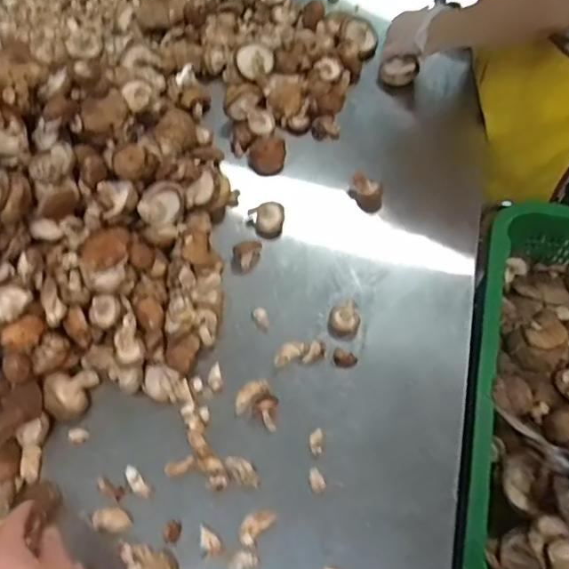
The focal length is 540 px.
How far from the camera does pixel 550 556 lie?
68.7 cm

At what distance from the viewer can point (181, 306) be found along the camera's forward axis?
0.640 m

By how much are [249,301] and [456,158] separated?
0.414 meters

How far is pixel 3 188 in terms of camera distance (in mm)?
591

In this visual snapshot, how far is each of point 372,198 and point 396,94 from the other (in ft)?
0.751

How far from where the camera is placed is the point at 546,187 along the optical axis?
0.865 meters

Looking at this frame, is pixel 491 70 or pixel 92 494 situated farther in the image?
pixel 491 70

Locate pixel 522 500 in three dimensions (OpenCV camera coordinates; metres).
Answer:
(0.301, 0.273, 0.731)

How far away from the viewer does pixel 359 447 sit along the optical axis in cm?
63.7

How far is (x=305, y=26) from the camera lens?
3.154 feet

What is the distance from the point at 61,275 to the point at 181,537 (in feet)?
1.103

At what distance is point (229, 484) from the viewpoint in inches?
23.91

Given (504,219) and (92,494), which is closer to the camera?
(92,494)

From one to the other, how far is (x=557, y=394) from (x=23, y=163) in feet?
2.515

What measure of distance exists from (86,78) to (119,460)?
45.2 cm

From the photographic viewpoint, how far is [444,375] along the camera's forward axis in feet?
2.239

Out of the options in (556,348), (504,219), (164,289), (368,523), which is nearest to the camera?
(368,523)

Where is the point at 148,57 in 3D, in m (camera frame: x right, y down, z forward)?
(-0.227, -0.377, 0.870)

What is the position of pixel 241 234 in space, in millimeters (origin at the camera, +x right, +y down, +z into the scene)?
(-63, -73, 774)

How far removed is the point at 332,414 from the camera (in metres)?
0.656

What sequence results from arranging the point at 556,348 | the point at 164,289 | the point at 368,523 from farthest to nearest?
the point at 556,348
the point at 164,289
the point at 368,523

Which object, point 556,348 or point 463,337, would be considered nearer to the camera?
point 463,337

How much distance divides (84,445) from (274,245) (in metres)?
0.349
